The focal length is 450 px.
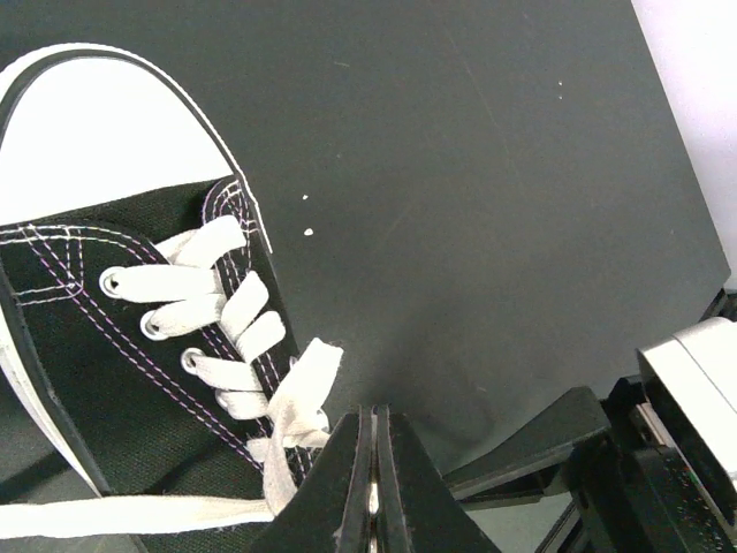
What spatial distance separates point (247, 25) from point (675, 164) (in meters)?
0.473

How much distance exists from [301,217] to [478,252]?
0.395 ft

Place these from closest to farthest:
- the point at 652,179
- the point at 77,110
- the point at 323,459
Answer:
1. the point at 323,459
2. the point at 77,110
3. the point at 652,179

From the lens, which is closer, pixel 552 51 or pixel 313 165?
pixel 313 165

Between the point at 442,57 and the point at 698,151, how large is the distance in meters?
0.397

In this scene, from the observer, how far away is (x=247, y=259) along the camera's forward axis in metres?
0.151

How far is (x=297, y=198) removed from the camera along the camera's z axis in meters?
0.215

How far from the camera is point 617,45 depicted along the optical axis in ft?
1.481

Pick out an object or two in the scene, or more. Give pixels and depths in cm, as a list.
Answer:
- sneaker (104, 380): 13.3 cm

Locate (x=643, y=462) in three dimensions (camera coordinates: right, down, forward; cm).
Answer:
(9.4, 6.3, 15.4)

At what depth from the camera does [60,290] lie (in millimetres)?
127

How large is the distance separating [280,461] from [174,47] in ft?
0.576

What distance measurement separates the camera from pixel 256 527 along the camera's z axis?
143 mm

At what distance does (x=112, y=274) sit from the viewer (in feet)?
0.430

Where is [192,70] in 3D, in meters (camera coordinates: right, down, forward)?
(-0.077, -0.091, 0.196)

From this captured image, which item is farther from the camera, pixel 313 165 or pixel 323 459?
pixel 313 165

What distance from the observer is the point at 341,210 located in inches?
8.98

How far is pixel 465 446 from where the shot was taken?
0.249 meters
